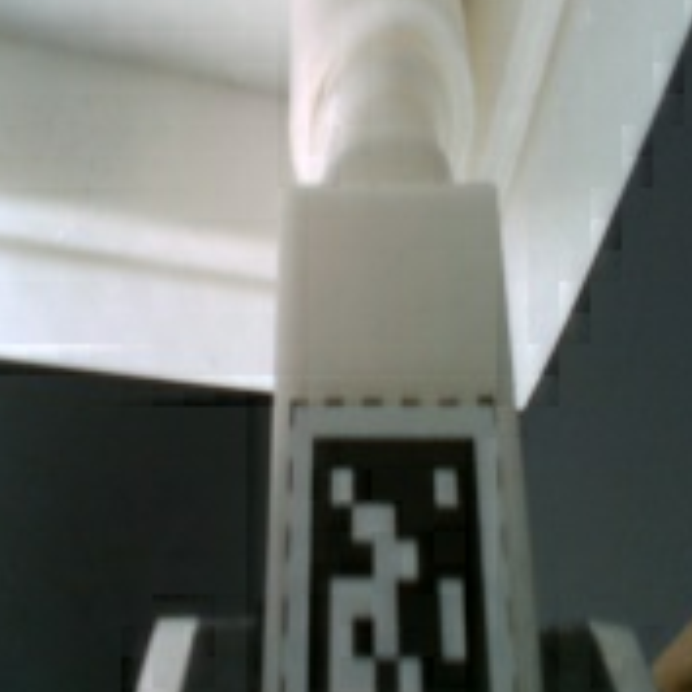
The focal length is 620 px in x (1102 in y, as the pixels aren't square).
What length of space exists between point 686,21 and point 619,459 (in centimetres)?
13.4

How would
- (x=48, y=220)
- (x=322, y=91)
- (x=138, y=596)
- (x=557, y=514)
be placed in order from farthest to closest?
(x=138, y=596)
(x=557, y=514)
(x=48, y=220)
(x=322, y=91)

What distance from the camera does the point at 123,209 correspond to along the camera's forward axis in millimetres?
119

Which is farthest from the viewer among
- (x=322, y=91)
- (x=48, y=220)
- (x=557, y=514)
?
(x=557, y=514)

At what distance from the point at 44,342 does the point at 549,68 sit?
0.352ft

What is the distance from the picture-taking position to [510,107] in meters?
0.109

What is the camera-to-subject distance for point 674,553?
0.252 m

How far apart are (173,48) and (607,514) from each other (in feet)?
0.606

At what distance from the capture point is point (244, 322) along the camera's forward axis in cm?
13.3

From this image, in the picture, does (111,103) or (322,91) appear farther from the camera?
(111,103)

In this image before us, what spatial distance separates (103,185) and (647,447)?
182 mm

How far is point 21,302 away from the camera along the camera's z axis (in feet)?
0.421

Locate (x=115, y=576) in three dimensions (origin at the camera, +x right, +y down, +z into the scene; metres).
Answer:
(-0.091, 0.051, 0.246)

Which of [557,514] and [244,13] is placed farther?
[557,514]

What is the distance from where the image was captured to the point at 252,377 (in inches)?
5.59

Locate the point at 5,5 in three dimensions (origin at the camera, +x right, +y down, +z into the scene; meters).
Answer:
(-0.069, -0.039, 0.126)

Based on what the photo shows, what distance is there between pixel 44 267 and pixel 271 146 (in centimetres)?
4.7

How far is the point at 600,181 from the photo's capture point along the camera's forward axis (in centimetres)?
11.7

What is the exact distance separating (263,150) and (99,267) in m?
0.036

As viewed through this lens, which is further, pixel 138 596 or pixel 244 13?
pixel 138 596

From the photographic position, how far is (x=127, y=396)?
0.192 meters

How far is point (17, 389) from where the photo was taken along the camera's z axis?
0.188 metres

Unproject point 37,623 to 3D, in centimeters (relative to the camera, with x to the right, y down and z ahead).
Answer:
(-13.0, 6.6, 26.2)
